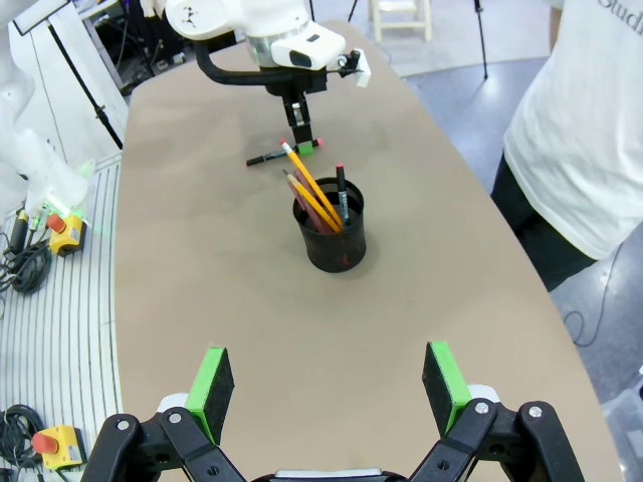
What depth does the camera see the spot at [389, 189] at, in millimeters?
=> I'd say 542mm.
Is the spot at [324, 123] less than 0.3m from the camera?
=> no
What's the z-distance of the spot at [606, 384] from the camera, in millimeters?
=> Estimated at 1047mm.
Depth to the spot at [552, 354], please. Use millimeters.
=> Its depth is about 383mm.
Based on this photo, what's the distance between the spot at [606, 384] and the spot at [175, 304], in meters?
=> It's about 1.507m.
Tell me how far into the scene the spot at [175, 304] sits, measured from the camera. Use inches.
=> Somewhere near 19.3in.
